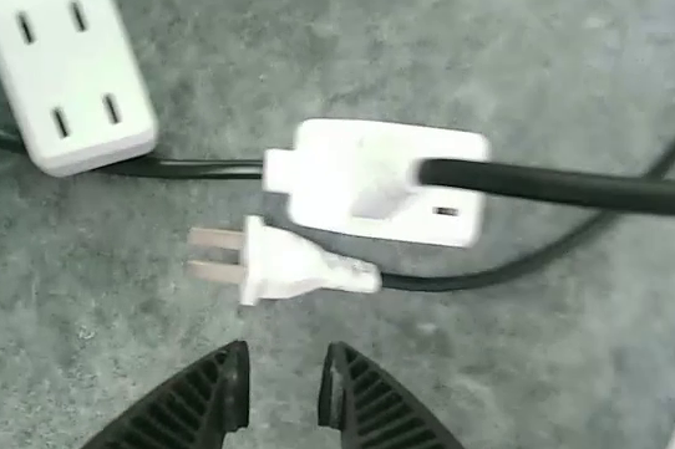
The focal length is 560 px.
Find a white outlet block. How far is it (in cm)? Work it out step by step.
Position in the image: (72, 66)
Opposite edges: (1, 83), (127, 38)
Apparent span = √((127 - 1)² + (83 - 38)²) = 134 px
True span ≈ 3.0 cm
Depth = focal length · true span / apparent span = 560 · 3.0 / 134 = 12.5 cm
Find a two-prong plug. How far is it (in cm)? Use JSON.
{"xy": [289, 268], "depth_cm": 14.7}
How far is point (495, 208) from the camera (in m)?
0.168
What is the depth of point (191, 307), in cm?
16.3
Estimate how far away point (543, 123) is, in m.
0.166
